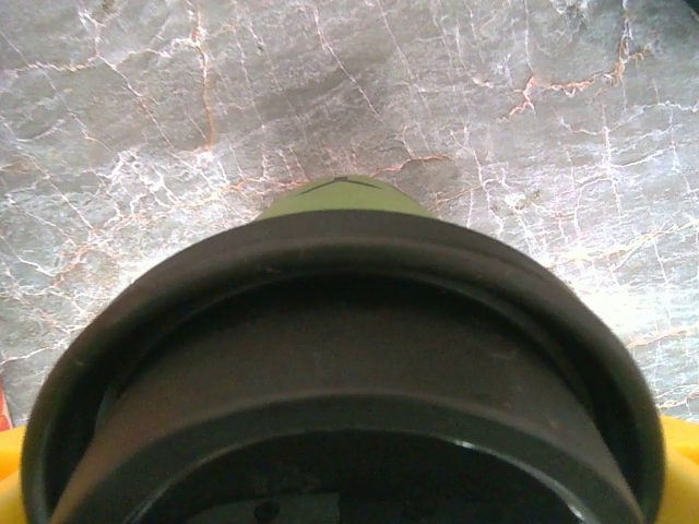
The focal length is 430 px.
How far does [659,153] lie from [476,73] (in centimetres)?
7.3

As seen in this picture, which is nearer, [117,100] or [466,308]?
[466,308]

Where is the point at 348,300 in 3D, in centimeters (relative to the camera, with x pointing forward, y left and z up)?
(6.0, 0.1, -0.6)

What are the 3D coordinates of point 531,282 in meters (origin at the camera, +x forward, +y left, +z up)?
(0.062, -0.026, -0.003)

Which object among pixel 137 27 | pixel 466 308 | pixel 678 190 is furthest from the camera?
pixel 678 190

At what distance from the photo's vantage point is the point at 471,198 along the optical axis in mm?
156

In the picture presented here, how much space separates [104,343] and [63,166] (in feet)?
0.39

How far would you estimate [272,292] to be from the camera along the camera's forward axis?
0.203 feet

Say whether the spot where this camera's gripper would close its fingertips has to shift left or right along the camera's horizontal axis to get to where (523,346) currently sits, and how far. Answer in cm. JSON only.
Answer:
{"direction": "right", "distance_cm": 2.5}

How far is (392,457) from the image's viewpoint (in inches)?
2.08

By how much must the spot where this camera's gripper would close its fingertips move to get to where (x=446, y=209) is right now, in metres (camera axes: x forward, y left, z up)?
(0.064, -0.034, 0.053)

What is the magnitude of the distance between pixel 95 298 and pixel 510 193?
6.47 inches

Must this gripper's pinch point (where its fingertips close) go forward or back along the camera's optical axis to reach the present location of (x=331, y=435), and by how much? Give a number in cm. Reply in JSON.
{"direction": "back", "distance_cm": 4.2}

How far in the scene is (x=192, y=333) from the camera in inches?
2.42

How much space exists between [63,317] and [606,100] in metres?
0.22

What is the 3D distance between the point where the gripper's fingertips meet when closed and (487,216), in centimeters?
9.6

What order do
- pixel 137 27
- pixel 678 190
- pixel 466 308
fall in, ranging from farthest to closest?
pixel 678 190 > pixel 137 27 > pixel 466 308

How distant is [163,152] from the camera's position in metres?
0.15

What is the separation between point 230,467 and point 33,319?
163mm

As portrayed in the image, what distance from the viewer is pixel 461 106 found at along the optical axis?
144 millimetres

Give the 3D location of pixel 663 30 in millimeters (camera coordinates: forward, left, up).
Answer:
(137, -100, 74)

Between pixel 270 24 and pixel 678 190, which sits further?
pixel 678 190

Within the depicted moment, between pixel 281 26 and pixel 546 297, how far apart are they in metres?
0.12

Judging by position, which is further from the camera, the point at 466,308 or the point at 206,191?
the point at 206,191

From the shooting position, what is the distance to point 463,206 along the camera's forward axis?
6.18 inches

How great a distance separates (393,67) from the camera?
0.456 ft

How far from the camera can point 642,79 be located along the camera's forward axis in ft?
0.47
